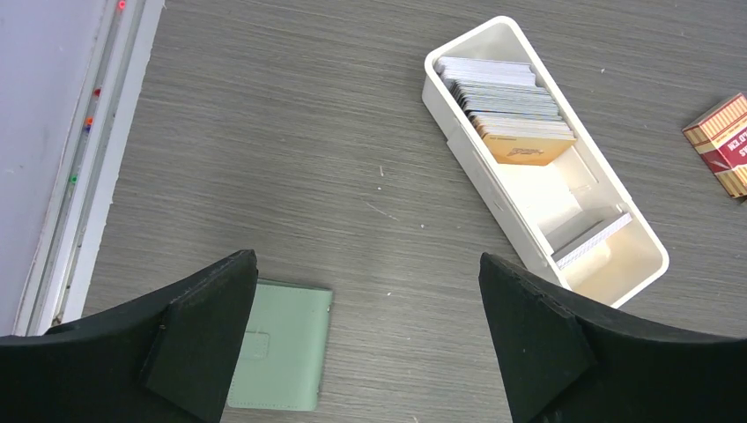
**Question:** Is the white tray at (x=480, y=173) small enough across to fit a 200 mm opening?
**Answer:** Yes.

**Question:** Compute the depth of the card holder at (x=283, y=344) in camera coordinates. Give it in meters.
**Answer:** 0.327 m.

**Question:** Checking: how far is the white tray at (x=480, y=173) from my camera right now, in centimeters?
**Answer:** 35.0 cm.

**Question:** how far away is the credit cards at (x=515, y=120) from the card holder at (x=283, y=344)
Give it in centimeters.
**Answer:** 28.1 cm.

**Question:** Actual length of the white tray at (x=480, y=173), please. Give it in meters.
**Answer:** 0.270 m.

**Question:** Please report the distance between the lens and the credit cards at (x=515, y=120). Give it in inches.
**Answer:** 13.1 in.

